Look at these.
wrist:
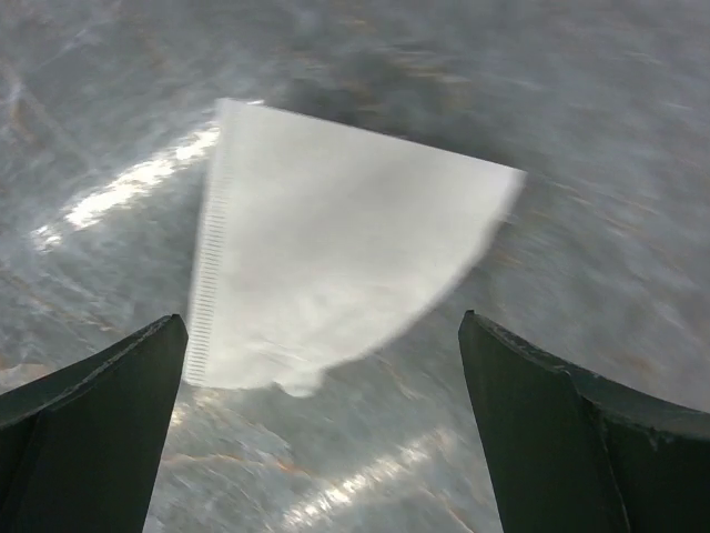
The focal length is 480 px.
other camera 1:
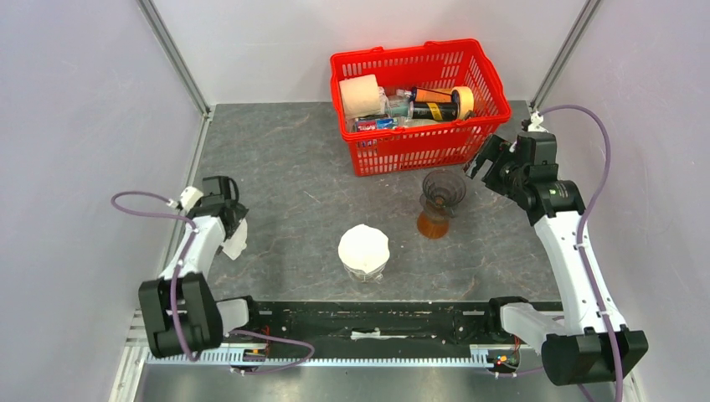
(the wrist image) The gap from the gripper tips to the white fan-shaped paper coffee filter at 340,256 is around 2.0 inches.
